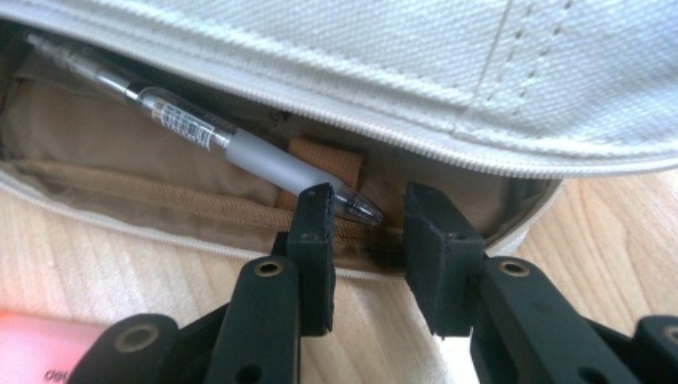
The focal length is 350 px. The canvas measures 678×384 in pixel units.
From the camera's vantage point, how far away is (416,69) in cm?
6.1

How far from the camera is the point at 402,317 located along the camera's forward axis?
4.45 inches

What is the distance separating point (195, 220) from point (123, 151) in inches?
1.69

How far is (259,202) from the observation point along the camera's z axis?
0.122 m

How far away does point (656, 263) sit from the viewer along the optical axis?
118 mm

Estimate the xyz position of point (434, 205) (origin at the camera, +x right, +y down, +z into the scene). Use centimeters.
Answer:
(2.4, 0.3, 8.5)

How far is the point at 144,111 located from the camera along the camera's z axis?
0.120m

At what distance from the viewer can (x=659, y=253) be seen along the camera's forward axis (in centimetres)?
11.9

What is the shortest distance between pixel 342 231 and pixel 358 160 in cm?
2.5

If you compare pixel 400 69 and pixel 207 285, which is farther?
pixel 207 285

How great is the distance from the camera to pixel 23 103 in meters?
0.142

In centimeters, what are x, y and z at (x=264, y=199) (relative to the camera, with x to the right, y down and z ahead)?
(-2.6, 0.3, 12.3)

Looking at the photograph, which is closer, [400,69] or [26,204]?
[400,69]

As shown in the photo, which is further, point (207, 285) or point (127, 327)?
point (207, 285)

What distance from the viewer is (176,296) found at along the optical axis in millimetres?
117

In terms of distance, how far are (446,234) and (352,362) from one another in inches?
2.40

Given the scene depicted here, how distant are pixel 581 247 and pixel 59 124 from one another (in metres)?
0.202

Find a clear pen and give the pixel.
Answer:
(231, 140)
